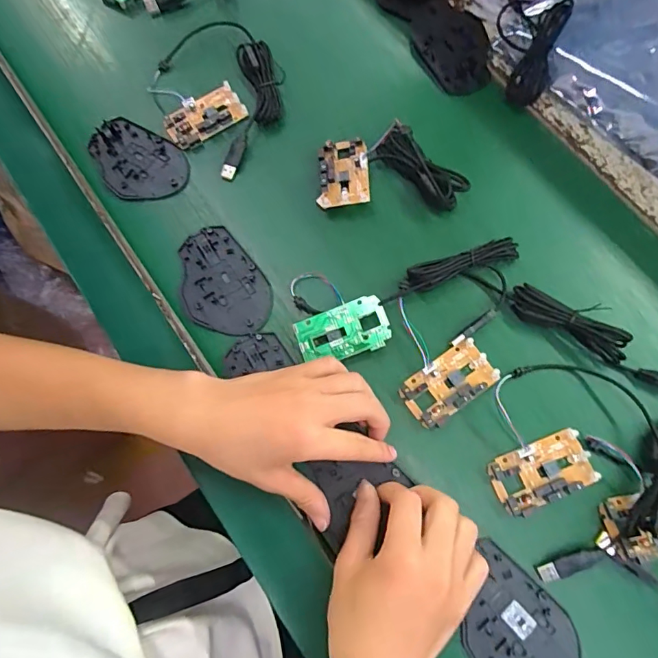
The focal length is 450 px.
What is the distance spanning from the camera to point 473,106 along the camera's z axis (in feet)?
1.520

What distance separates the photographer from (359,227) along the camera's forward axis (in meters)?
0.442

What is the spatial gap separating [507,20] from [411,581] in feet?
1.751

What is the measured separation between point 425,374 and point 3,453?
852 mm

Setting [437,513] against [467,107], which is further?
[467,107]

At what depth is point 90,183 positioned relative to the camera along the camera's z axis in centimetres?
46.5

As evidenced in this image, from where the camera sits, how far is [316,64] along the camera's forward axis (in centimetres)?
55.8

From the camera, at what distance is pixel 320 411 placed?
32.5 cm

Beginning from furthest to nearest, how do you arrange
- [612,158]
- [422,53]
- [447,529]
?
[422,53], [612,158], [447,529]

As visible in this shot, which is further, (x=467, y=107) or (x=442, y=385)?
(x=467, y=107)

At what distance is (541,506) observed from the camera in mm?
347

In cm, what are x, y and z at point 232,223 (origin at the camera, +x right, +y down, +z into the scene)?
(-9.3, -10.2, 43.9)

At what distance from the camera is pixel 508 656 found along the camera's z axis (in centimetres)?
32.2

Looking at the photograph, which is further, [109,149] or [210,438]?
[109,149]

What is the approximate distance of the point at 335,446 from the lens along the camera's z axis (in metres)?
0.319

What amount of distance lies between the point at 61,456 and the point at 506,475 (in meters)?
0.866

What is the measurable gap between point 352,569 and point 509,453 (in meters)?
0.155

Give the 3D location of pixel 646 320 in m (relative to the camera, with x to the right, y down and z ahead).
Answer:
(0.279, -0.008, 0.387)

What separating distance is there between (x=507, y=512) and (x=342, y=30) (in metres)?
0.549

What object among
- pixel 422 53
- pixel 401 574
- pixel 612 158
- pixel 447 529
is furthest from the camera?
pixel 422 53

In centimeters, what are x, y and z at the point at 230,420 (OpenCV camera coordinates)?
(-7.1, 6.6, 32.7)

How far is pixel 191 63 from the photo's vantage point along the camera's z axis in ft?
1.643

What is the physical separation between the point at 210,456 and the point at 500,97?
0.440 meters
